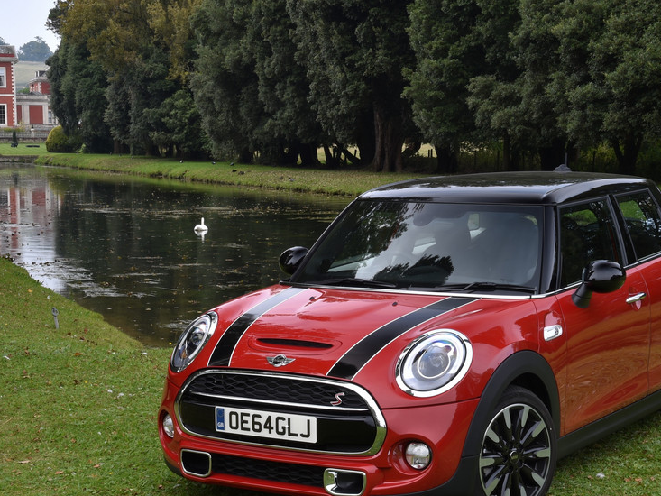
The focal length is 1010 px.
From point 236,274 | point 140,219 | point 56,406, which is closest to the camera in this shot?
point 56,406

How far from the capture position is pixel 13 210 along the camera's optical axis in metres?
36.5

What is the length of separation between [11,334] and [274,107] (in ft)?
152

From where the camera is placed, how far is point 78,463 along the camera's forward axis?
252 inches

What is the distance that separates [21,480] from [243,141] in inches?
2204

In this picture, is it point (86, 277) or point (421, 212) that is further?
point (86, 277)

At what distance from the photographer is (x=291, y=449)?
16.8 ft

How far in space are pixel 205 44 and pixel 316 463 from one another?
61.0 m

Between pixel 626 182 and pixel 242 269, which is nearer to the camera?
pixel 626 182

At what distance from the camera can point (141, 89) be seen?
7168cm

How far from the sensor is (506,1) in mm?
39917

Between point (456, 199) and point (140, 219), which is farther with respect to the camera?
point (140, 219)

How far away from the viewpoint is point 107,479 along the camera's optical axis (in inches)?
238

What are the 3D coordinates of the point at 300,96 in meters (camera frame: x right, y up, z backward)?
(-1.59, 8.05, -53.89)

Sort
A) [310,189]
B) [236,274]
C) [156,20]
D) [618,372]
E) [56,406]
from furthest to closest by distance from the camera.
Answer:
1. [156,20]
2. [310,189]
3. [236,274]
4. [56,406]
5. [618,372]

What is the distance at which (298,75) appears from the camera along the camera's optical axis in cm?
5414

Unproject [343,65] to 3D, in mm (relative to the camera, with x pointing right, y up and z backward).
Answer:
(601, 8731, -48399)

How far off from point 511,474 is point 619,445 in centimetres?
175

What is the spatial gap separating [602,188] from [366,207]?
5.27 ft

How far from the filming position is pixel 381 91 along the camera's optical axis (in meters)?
49.7

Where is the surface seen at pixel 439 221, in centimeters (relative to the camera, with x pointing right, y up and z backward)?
(70, 17, -644)

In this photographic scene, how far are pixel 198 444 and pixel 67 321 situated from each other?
786 cm

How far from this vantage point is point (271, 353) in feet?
17.4
